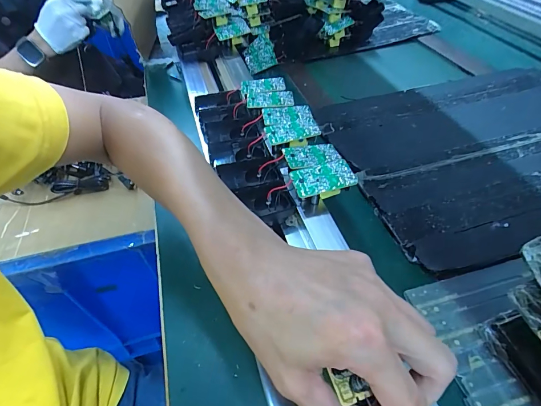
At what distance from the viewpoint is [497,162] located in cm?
45.9

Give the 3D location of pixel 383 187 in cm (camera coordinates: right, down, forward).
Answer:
(15.2, -2.1, 43.1)

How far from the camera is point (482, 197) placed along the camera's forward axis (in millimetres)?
414

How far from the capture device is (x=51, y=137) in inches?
10.08

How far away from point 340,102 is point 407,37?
39.5cm

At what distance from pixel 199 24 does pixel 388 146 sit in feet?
1.407

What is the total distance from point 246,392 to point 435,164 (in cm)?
38.1

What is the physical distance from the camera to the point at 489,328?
298mm

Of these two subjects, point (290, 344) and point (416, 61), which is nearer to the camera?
point (290, 344)

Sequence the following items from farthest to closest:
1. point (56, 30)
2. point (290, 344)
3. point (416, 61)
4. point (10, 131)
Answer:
point (416, 61) → point (56, 30) → point (10, 131) → point (290, 344)

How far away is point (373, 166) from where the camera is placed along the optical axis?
45.5 centimetres

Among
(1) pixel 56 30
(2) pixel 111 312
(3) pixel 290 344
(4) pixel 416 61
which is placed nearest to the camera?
(3) pixel 290 344

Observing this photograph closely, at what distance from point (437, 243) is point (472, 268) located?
0.042m

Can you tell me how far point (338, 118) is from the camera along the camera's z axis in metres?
0.537

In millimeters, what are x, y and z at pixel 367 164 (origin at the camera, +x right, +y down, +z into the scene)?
(139, -55, 458)

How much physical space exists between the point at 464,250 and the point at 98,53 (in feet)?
3.519

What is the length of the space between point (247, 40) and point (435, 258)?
596 mm

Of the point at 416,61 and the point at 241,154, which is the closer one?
the point at 241,154

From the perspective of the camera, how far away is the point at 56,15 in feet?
2.113

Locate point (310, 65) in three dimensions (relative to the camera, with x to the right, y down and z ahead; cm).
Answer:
(8.8, -30.6, 71.2)

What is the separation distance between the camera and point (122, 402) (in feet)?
1.221

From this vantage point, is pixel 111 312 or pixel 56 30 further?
pixel 56 30

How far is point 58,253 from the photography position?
0.410 m
